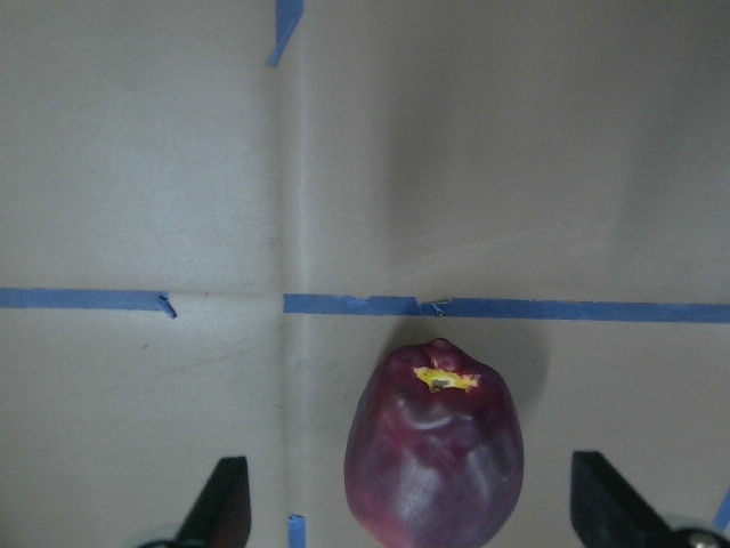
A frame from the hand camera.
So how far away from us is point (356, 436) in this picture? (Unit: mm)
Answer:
about 230 millimeters
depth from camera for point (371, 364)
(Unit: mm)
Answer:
about 253 millimeters
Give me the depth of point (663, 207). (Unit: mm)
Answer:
about 219 millimeters
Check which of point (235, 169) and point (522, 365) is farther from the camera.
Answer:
point (522, 365)
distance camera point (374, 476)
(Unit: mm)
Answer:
about 214 millimeters
